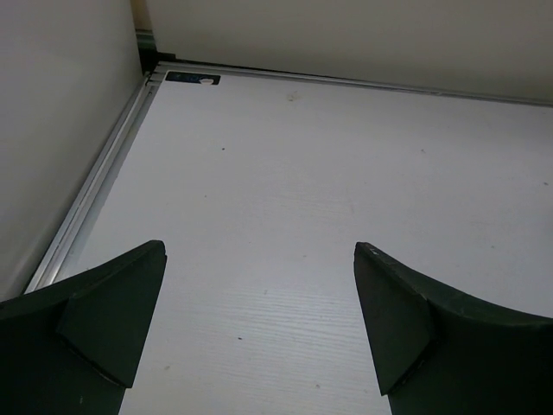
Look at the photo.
- More than 30 cm between the camera and the surface at [76, 144]?
1. No 2. Yes
- 2.
- Work out which of the surface at [363, 324] and the surface at [503, 316] is closer to the camera.
1. the surface at [363, 324] 2. the surface at [503, 316]
- 2.
- Give me the range from the camera to the surface at [531, 260].
1. 5 cm 2. 23 cm 3. 11 cm 4. 47 cm
- 4.
- quick check: the surface at [111, 401] or the surface at [66, 210] closer to cam?
1. the surface at [66, 210] 2. the surface at [111, 401]
- 2.
